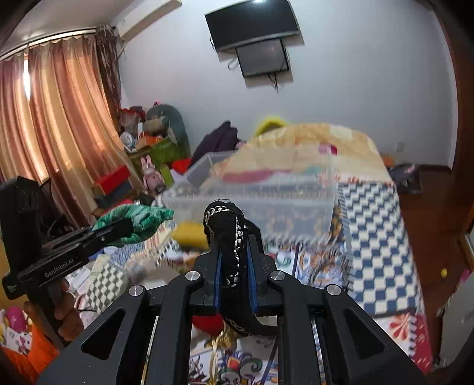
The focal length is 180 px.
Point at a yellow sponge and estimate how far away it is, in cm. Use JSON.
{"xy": [188, 234], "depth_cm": 26.5}
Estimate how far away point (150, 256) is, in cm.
29.0
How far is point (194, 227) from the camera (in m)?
0.27
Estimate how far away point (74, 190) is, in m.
1.21
